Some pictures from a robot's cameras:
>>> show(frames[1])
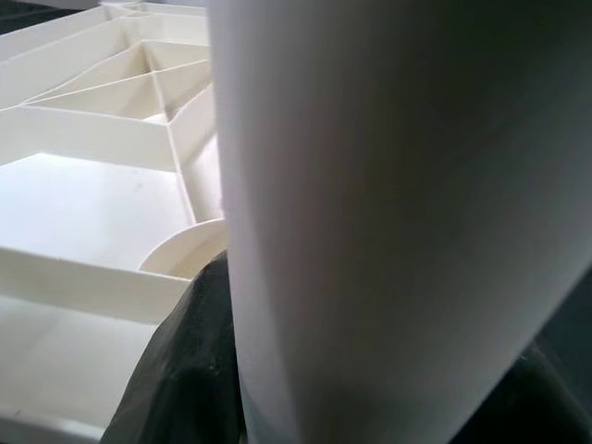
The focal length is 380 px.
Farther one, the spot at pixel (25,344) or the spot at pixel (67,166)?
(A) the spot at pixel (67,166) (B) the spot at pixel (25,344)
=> (A)
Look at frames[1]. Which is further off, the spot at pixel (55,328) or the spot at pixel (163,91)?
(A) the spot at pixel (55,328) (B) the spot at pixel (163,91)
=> (B)
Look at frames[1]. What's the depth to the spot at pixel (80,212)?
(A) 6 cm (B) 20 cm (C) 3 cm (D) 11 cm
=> (B)
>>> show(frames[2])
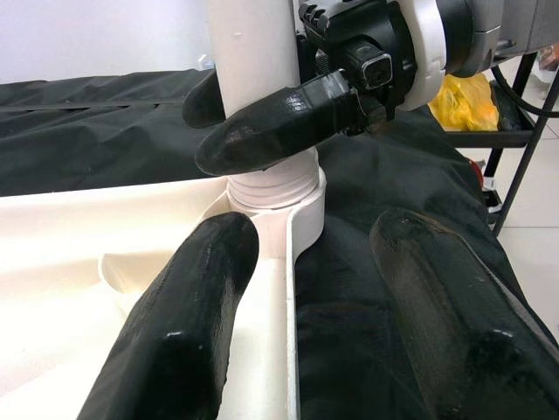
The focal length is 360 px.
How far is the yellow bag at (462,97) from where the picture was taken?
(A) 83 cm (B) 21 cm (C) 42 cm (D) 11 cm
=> (A)
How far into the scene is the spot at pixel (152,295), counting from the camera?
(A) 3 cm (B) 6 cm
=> (B)
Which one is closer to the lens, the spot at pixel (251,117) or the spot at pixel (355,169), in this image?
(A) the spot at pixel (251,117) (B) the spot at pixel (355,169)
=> (A)
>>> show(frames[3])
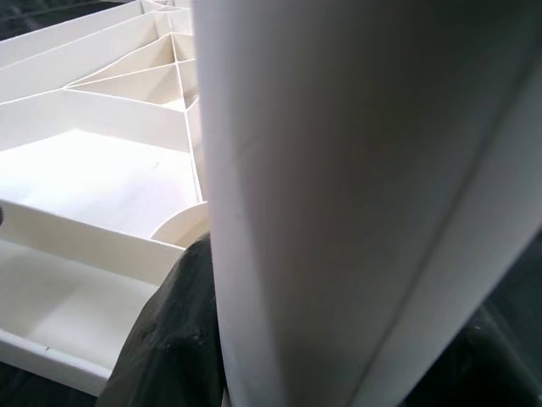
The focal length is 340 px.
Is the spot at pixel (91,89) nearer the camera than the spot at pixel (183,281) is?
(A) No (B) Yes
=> (A)
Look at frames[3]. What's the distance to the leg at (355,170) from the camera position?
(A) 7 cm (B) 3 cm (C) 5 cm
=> (C)
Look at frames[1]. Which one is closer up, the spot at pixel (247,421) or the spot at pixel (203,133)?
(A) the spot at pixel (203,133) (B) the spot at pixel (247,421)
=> (B)
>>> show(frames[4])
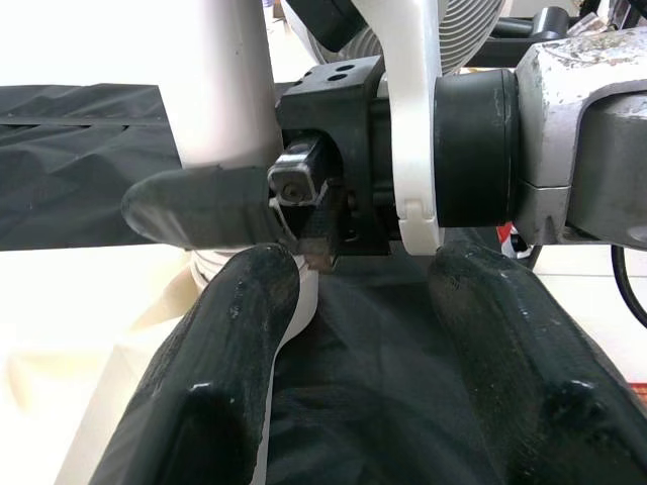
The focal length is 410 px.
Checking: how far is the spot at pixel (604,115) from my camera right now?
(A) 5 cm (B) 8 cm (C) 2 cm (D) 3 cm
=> (B)
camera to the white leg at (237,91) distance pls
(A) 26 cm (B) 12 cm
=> (B)
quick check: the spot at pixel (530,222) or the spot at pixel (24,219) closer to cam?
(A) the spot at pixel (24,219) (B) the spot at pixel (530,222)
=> (B)
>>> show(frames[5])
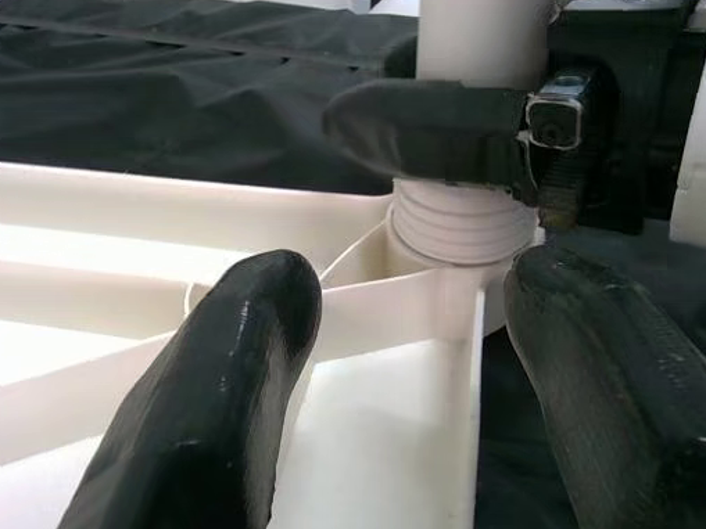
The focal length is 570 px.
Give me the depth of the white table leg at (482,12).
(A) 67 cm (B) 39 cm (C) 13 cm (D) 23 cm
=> (C)
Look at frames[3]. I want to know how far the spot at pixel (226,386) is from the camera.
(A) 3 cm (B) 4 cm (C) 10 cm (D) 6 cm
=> (D)
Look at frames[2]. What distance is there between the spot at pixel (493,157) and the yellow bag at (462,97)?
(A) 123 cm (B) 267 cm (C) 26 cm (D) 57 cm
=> (C)
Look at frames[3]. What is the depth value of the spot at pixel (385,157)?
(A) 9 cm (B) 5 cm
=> (B)
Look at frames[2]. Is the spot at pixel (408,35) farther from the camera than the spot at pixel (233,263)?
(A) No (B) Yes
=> (B)
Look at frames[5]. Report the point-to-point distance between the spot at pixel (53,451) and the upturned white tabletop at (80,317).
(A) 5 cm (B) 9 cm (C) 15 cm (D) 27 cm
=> (A)
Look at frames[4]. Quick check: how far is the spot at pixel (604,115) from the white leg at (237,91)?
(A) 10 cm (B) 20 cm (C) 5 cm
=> (A)
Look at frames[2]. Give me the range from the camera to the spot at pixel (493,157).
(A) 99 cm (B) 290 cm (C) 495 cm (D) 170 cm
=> (A)
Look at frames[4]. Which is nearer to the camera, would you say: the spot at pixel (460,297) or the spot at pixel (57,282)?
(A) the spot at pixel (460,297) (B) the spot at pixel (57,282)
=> (A)
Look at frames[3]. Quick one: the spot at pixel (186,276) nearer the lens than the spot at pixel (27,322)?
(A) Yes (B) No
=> (A)
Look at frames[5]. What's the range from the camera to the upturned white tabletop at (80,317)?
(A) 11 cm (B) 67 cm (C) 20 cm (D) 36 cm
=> (C)
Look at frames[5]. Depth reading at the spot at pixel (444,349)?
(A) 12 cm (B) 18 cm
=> (B)
